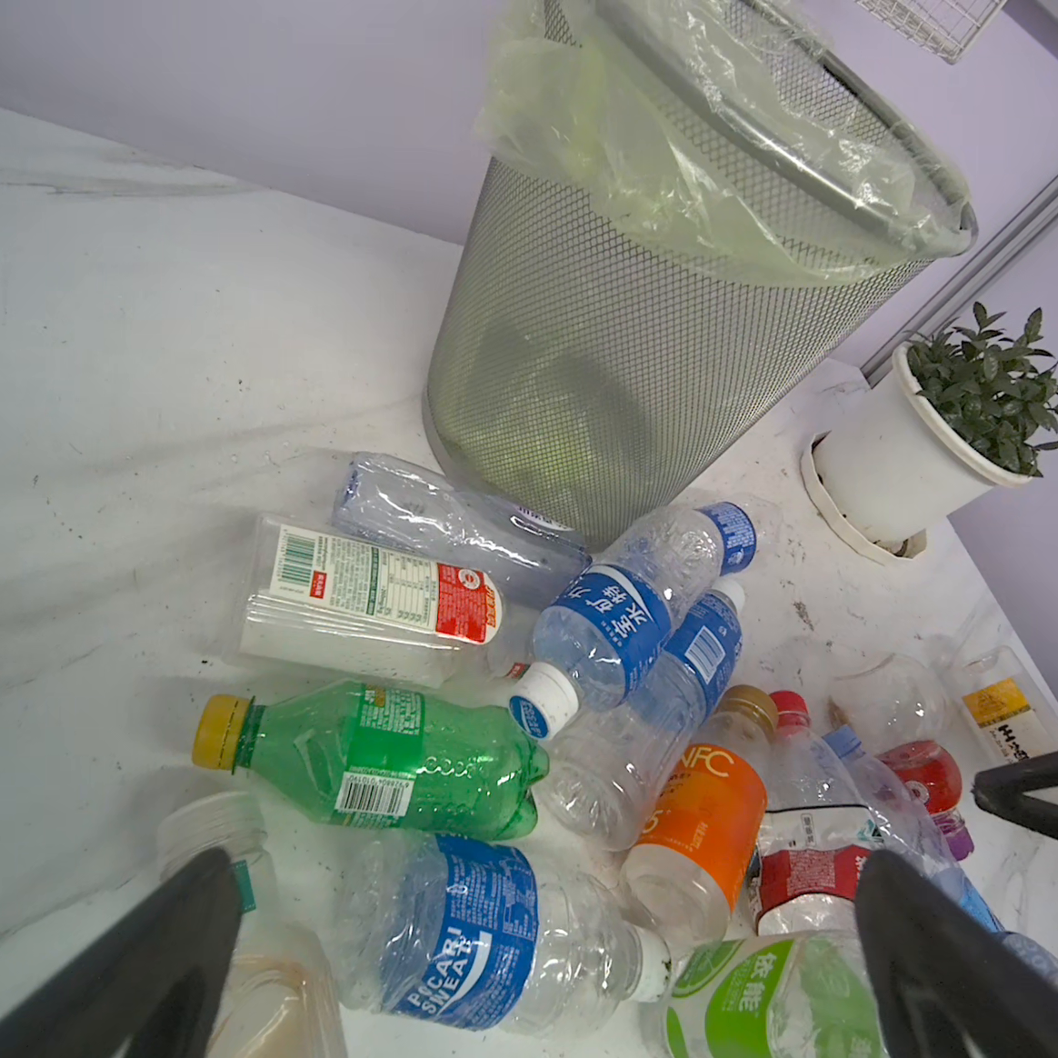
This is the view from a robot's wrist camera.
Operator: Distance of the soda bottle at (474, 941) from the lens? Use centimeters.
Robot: About 24.8 cm.
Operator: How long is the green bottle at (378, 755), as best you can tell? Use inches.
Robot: About 6.1 in.
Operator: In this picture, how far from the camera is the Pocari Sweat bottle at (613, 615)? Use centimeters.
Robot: About 31.8 cm.
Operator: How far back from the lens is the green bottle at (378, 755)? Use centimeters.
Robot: About 27.3 cm.
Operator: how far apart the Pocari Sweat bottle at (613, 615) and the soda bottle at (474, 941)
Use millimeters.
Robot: About 148 mm.
